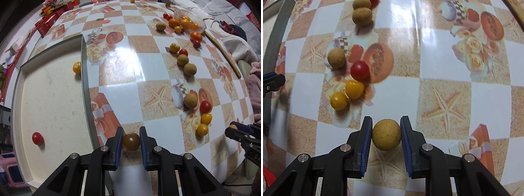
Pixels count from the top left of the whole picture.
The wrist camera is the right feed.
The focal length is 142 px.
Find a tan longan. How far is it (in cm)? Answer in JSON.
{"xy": [386, 134], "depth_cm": 10.1}
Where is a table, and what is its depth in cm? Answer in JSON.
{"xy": [446, 94], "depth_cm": 14.7}
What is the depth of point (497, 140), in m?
0.120
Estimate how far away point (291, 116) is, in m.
0.185
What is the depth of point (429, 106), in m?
0.148
